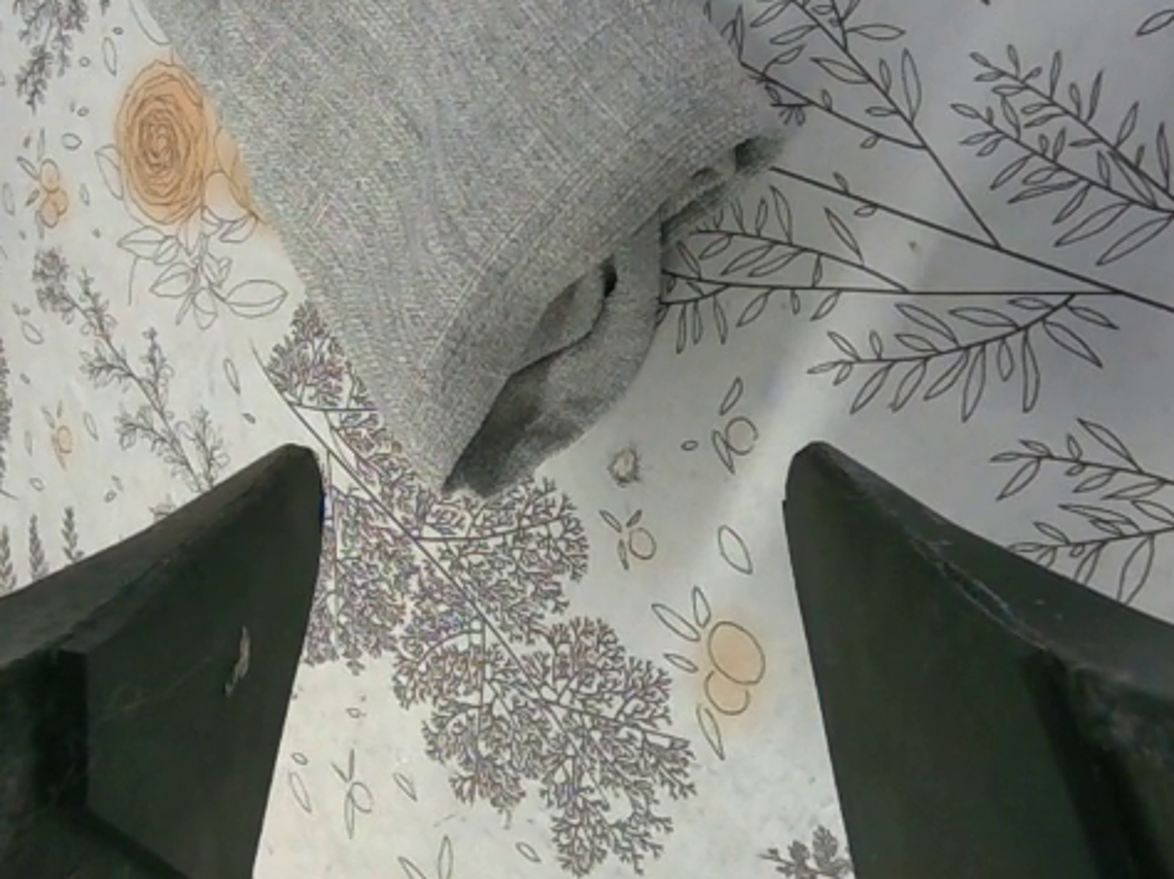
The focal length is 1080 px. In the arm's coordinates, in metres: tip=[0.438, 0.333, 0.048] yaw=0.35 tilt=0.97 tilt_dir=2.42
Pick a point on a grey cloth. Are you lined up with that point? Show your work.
Grey cloth: pixel (491, 107)
Where the gripper would land, going straight down: (693, 431)
Error right in the picture: about -0.021 m
Error up in the picture: about 0.053 m
Picture right, in the arm's axes = (cos(yaw), sin(yaw)) = (cos(0.35), sin(0.35)) = (0.939, 0.343)
Picture up, in the arm's axes = (-sin(yaw), cos(yaw)) = (-0.343, 0.939)
Move = error right * picture right + error up * picture up = -0.021 * (0.939, 0.343) + 0.053 * (-0.343, 0.939) = (-0.038, 0.043) m
Goal = tip + move = (0.438, 0.333) + (-0.038, 0.043) = (0.400, 0.376) m
Distance to move = sqrt((-0.038)^2 + 0.043^2) = 0.057 m
Lined up (within 0.02 m)? 0.057 >= 0.02, so no
